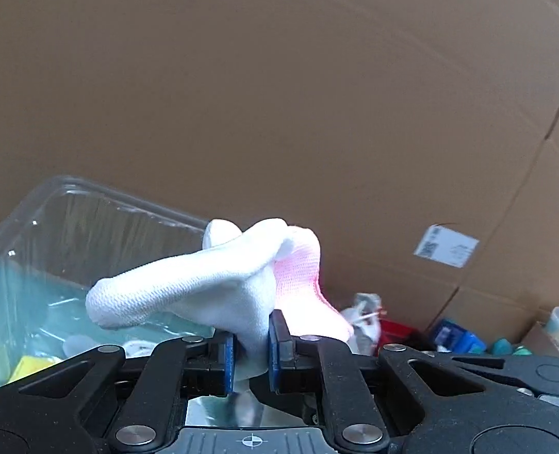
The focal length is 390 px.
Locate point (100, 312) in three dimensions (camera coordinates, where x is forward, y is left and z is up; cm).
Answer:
(9.2, 4.7, -2.3)

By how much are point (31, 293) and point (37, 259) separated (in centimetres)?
2.9

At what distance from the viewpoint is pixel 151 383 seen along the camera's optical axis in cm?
7.5

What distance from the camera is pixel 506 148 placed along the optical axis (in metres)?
0.364

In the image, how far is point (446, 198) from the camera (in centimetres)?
38.3

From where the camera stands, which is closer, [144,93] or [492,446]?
[492,446]

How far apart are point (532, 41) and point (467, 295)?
1.064ft

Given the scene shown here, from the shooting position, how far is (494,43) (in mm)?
307

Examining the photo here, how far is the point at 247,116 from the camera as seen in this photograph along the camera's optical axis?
31.2 centimetres

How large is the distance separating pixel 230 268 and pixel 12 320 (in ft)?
0.704

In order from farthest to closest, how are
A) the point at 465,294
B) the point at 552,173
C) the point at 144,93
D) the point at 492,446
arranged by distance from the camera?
the point at 465,294 → the point at 552,173 → the point at 144,93 → the point at 492,446

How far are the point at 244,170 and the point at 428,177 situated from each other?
0.184 meters

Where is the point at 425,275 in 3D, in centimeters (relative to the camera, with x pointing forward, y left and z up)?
(43.0, -17.3, -5.7)

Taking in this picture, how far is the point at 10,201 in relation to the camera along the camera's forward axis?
0.309 metres

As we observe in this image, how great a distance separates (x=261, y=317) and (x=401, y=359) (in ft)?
0.167

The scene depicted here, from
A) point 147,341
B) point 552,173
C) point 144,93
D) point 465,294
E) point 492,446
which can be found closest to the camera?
point 492,446

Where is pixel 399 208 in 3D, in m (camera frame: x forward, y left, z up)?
(0.378, -0.122, 0.019)

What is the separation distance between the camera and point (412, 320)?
0.464 meters

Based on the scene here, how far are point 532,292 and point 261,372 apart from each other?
54.4cm

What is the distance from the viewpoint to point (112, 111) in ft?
0.957

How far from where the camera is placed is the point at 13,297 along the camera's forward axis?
0.711ft

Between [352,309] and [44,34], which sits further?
[352,309]

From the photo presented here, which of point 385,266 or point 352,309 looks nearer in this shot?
point 352,309
